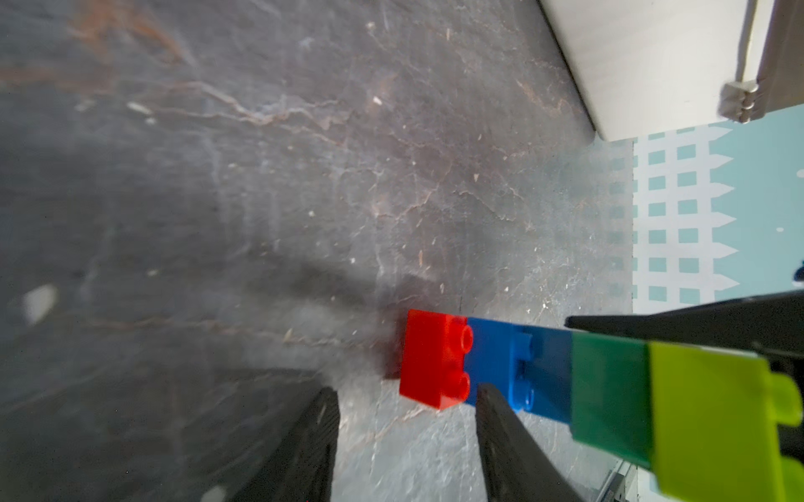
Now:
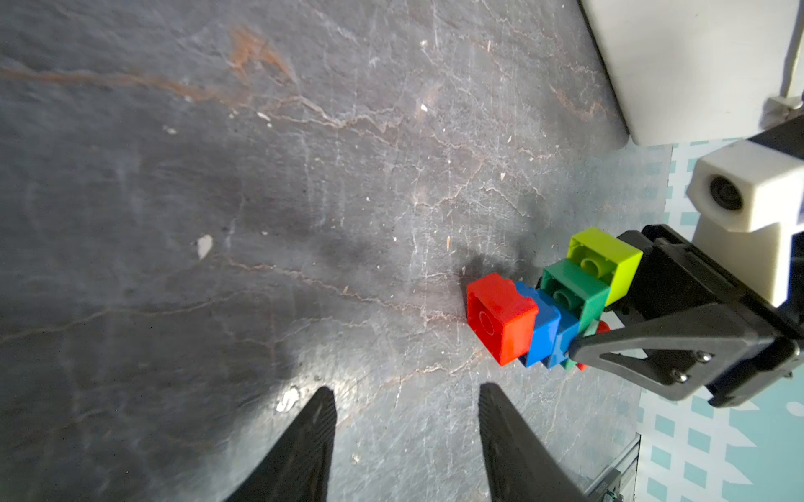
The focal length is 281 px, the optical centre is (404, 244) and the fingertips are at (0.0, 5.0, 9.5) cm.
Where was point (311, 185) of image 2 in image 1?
[225, 200]
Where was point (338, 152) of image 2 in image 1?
[264, 155]
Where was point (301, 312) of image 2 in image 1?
[221, 376]
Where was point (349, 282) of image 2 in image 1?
[293, 323]
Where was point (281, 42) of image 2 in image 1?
[163, 8]
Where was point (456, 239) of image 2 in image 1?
[430, 253]
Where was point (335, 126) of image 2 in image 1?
[257, 122]
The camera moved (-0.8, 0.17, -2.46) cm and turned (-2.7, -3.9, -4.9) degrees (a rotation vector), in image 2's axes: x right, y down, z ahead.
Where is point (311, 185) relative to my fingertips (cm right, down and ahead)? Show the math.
In image 1: (225, 200)
Lens distortion: small
Without the rotation = (225, 200) rotated by (2.7, 3.9, 4.9) degrees = (254, 174)
Shift in x = 254 − 311 = -57 px
Pixels from centre = 254 − 404 = -150 px
Depth = (focal length × move right − pixels from centre × move ahead) / shift = (281 × (-0.8) − (-150) × (-2.46)) / (-57) = (-224.8 − 369) / (-57) = -593.8 / (-57) = 10.4 cm
Right of the camera = (x − centre x) × depth / focal length = (311 − 404) × 10.4 / 281 = -3.4 cm
Down from the camera = (y − centre y) × depth / focal length = (185 − 244) × 10.4 / 281 = -2.2 cm
From the fingertips = (right, down, depth) − fingertips = (-3.4, -2.2, 10.4) − (0.0, 5.0, 9.5) = (-3.4, -7.2, 0.9) cm
Between the fingers? no
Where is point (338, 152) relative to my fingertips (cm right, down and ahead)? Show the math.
In image 1: (264, 155)
Lens distortion: small
Without the rotation = (264, 155) rotated by (2.7, 3.9, 4.9) degrees = (293, 132)
Shift in x = 293 − 338 = -45 px
Pixels from centre = 293 − 404 = -111 px
Depth = (focal length × move right − pixels from centre × move ahead) / shift = (281 × (-0.8) − (-111) × (-2.46)) / (-45) = (-224.8 − 273.06) / (-45) = -497.86 / (-45) = 11.1 cm
Right of the camera ≈ -2.6 cm
Down from the camera ≈ -3.4 cm
From the fingertips = (right, down, depth) − fingertips = (-2.6, -3.4, 11.1) − (0.0, 5.0, 9.5) = (-2.6, -8.4, 1.6) cm
Between the fingers? no
